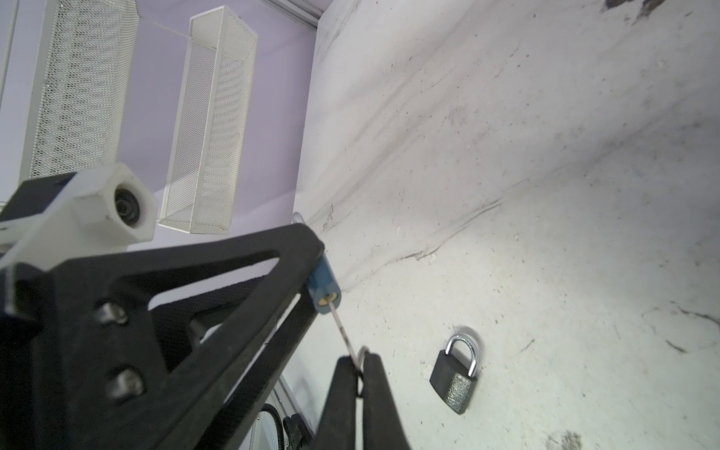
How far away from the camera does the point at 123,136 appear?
0.439 m

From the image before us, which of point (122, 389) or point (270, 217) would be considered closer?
point (122, 389)

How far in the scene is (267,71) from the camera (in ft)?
1.891

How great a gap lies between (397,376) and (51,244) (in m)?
0.268

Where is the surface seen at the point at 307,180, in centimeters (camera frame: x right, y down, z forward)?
(-10.6, -8.5, 53.1)

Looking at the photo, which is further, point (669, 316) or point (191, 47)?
point (191, 47)

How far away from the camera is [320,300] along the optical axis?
0.337ft

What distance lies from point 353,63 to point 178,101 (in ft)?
1.074

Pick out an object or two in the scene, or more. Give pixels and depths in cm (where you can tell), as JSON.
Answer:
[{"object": "grey padlock", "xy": [454, 381], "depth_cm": 20.8}, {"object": "key", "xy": [342, 326]}]

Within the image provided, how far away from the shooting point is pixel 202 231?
0.398 meters

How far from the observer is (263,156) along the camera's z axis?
585mm

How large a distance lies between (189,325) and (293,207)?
531mm

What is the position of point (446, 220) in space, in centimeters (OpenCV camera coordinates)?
(7.8, -0.4, 24.3)

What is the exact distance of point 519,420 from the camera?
0.179 metres

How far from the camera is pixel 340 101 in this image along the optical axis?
0.449 m

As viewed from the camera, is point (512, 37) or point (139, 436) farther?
point (512, 37)

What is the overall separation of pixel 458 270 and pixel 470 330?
4.4 centimetres

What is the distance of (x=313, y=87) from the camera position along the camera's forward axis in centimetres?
56.4
